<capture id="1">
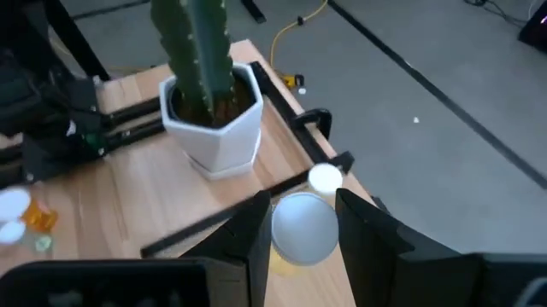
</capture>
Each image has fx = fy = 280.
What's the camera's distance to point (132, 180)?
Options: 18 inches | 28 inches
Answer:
18 inches
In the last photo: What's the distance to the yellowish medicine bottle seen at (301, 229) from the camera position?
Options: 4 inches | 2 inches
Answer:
4 inches
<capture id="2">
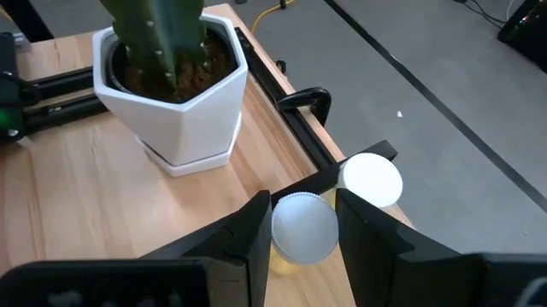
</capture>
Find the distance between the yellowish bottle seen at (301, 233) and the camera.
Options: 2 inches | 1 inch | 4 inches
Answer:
4 inches
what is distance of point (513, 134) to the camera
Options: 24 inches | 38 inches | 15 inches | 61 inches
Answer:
61 inches
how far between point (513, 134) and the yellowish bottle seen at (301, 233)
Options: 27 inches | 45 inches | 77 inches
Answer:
77 inches
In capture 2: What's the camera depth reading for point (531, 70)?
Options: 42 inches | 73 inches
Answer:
73 inches
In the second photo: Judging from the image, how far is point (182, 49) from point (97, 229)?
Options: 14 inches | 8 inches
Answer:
8 inches
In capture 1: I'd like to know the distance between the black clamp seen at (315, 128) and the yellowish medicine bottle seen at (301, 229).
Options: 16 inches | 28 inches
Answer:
16 inches
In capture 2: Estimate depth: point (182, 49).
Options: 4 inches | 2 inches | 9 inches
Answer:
9 inches
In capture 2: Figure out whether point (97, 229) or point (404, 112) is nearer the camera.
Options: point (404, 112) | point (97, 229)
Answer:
point (97, 229)
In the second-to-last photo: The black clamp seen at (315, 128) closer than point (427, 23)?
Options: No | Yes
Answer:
Yes
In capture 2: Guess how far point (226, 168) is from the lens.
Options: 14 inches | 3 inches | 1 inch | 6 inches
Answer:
14 inches
